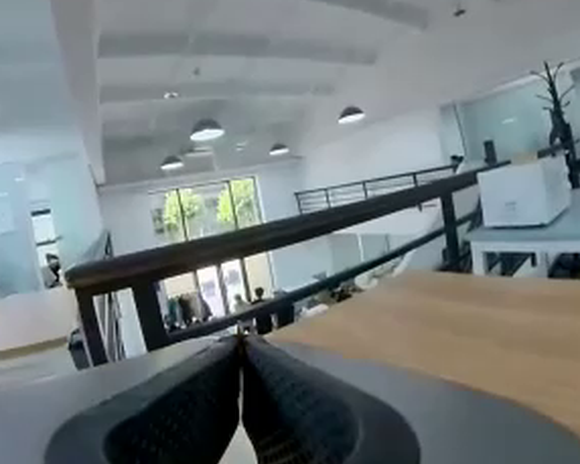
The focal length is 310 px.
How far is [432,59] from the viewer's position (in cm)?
475.3

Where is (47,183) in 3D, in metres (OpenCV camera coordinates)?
(-3.877, -0.694, 3.972)

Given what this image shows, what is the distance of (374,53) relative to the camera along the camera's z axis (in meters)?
5.47

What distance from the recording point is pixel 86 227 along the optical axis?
4367 mm

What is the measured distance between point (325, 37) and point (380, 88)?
5.437 feet

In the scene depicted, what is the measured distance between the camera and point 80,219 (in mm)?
4311

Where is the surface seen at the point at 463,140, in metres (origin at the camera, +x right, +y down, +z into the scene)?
(3.294, -1.620, 5.300)

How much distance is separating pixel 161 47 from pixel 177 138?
3.04 metres

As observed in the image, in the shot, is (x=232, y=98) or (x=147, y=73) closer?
(x=147, y=73)

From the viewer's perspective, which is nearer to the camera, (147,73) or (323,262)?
(147,73)

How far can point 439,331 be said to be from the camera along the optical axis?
0.62 meters

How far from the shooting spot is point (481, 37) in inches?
159.78

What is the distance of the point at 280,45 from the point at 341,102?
230.3 cm

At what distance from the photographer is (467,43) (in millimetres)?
4250

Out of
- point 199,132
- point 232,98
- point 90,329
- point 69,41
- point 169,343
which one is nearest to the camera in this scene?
point 90,329

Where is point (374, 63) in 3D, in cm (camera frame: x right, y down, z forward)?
(176.8, -330.9, 554.4)

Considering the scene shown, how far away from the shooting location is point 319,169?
7145mm

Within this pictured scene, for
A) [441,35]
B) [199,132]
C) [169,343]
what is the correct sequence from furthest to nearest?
[441,35], [199,132], [169,343]

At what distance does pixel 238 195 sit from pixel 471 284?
6800 millimetres

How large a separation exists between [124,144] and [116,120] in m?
0.84

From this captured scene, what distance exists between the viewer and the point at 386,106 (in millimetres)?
5671

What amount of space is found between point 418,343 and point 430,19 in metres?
5.90

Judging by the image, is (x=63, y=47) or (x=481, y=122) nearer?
(x=63, y=47)
